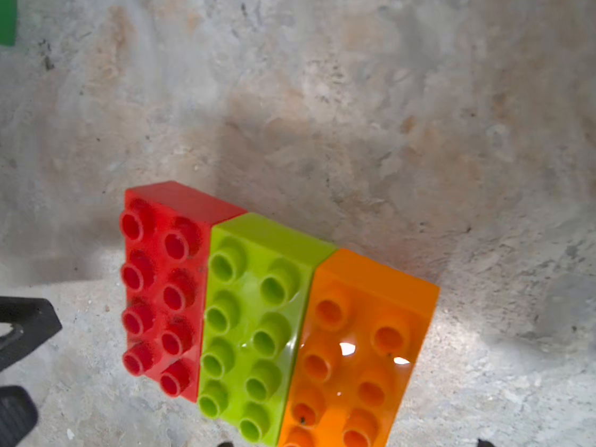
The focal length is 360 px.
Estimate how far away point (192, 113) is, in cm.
14.0
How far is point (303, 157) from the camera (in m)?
0.128
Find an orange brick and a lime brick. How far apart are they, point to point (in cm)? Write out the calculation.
Orange brick: pixel (371, 306), depth ~ 8.9 cm
Lime brick: pixel (264, 259), depth ~ 9.6 cm
Gap across the image ~ 3.0 cm
Depth gap = 9.6 - 8.9 = 0.7 cm
Straight-line distance = sqrt(gap across the image**2 + depth gap**2) = sqrt(3.0**2 + 0.7**2) = 3.1 cm
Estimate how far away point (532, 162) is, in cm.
10.3
